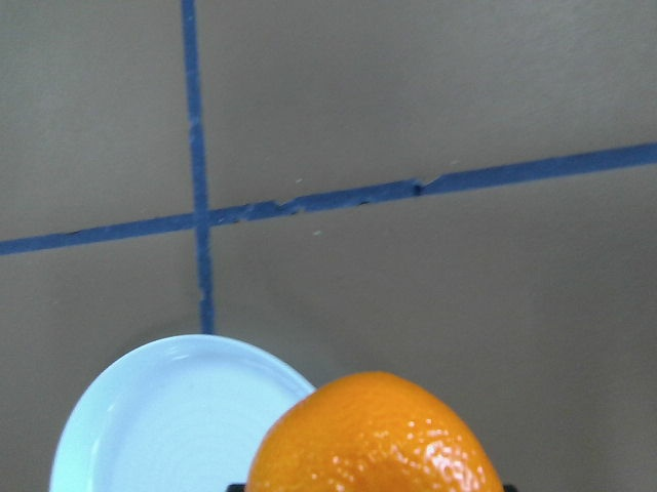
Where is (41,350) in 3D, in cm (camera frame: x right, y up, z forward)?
(-18.8, -7.0, 31.0)

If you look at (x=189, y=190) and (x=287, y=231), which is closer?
(x=287, y=231)

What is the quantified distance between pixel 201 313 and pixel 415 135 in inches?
6.20

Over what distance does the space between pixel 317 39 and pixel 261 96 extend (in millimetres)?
46

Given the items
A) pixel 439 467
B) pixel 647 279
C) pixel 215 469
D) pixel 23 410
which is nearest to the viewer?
pixel 439 467

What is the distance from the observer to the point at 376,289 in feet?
0.817

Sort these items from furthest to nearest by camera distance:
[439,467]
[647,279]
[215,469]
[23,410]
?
[23,410] → [215,469] → [647,279] → [439,467]

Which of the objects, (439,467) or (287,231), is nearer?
(439,467)

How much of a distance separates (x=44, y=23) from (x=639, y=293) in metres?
0.410

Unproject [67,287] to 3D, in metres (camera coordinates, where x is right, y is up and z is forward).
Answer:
(-0.171, -0.028, 0.309)

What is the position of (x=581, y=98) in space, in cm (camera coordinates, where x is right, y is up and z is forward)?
(12.2, 7.0, 22.9)

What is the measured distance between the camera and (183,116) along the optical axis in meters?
0.296

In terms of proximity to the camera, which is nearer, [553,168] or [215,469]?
[553,168]

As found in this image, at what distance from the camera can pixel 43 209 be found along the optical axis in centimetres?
32.1

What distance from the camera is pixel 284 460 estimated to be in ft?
0.456

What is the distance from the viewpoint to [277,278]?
0.872ft

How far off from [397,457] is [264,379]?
135 millimetres

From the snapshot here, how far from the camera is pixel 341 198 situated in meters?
0.260

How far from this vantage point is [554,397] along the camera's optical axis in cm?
22.0

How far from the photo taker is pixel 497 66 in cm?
24.2

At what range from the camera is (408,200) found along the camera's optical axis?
249mm

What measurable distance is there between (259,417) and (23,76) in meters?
0.295

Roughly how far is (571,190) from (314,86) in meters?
0.147
